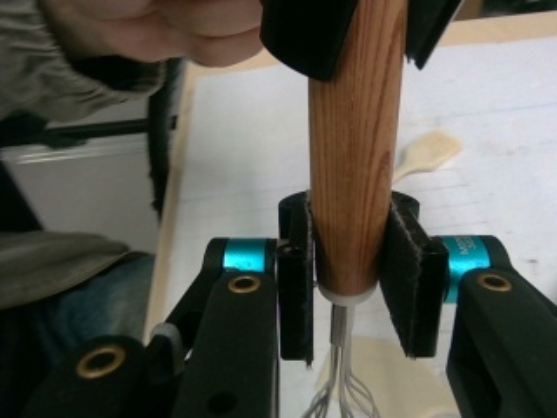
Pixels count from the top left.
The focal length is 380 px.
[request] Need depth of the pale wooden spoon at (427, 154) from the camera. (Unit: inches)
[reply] It's 13 in away.
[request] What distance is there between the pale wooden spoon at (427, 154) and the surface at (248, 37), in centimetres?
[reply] Somewhere around 22 cm.
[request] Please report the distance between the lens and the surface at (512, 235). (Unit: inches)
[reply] Looks like 10 in.
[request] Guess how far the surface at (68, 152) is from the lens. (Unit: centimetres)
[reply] Somewhere near 148 cm.
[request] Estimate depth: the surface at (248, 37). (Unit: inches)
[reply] Looks like 6 in.
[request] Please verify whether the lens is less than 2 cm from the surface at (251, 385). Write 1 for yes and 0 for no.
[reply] 0
